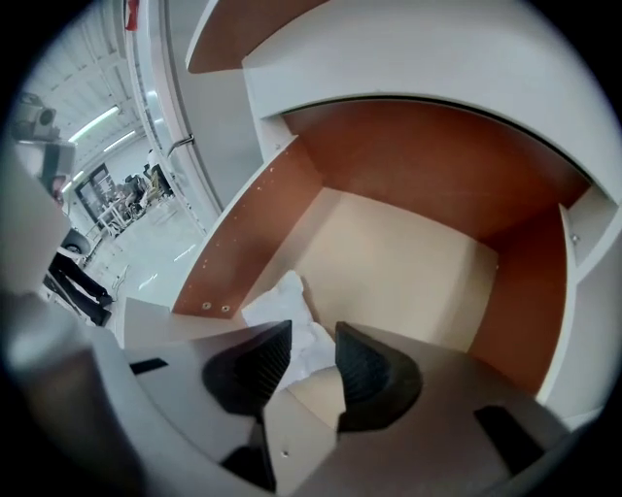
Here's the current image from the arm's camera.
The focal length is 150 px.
[request] Looking at this photo, what's the depth of the point at (266, 157)? Use cm. Roughly is fine.
[reply] 16 centimeters
[request] Report the depth value at the crumpled white paper at (281, 305). Use cm. Roughly is fine.
[reply] 18 centimeters
[request] Is the point at (376, 292) nearer to the camera than the point at (396, 151), or the other way round?
[reply] the point at (396, 151)
[request] Which is nearer to us in this shot, the point at (184, 234) or the point at (332, 231)?
[reply] the point at (332, 231)
[request] How far from the camera would you say the point at (280, 272) is? Use cm. Roughly is fine.
[reply] 21 centimeters
[request] Quick one: depth of the point at (384, 263)? Use cm. Roughly is fine.
[reply] 16 centimeters
